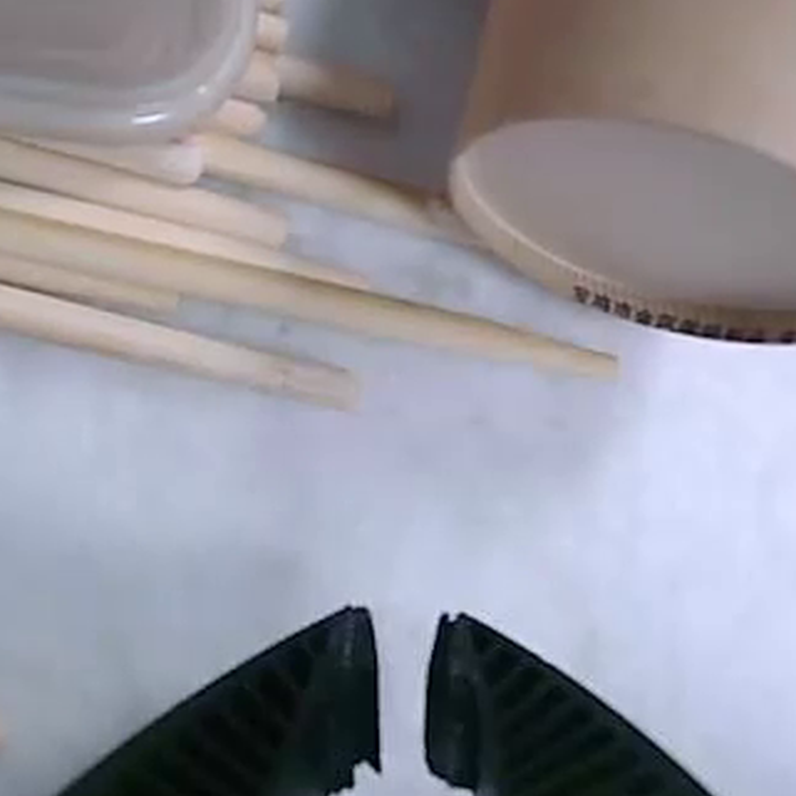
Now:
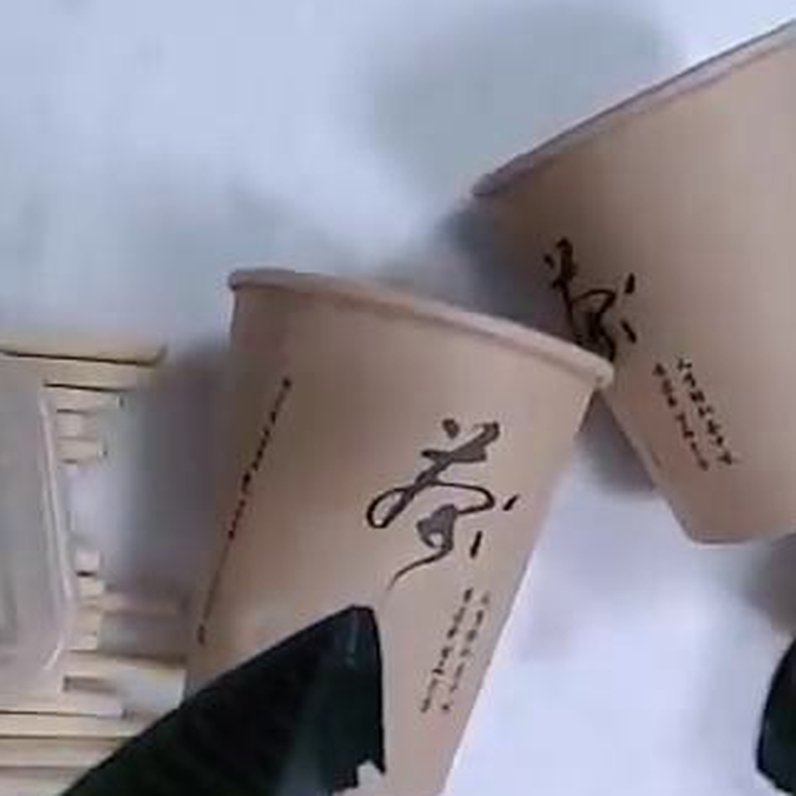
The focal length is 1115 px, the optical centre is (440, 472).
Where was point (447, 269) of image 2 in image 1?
out of view
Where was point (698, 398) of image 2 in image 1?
out of view
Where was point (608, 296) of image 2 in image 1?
out of view
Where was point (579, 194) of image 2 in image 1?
out of view
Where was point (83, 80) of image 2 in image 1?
out of view
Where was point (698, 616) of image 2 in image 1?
out of view
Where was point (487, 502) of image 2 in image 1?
out of view
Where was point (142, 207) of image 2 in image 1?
out of view
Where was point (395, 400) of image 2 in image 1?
out of view
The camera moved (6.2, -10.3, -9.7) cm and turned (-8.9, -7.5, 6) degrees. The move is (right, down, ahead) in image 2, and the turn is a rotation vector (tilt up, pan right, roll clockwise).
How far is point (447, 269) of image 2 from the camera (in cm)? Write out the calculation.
Match in image 1: out of view, so can't triangulate
Depth: about 25.2 cm
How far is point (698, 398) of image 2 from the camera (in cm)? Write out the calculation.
Match in image 1: out of view, so can't triangulate
Depth: about 20.9 cm
